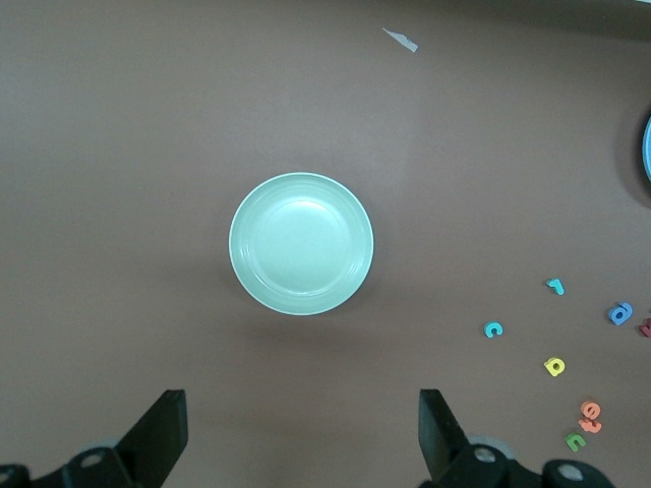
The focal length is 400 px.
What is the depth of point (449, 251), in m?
0.573
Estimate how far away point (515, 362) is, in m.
0.595
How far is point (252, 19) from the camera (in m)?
0.531
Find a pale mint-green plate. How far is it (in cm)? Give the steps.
Pixel: (301, 233)
Edge pixels: (229, 244), (372, 244)
Size in the image = 372 - 229 = 143 px
Real size: about 19.8 cm
Depth = focal length * real size / size in the image = 400 * 19.8 / 143 = 55.4 cm
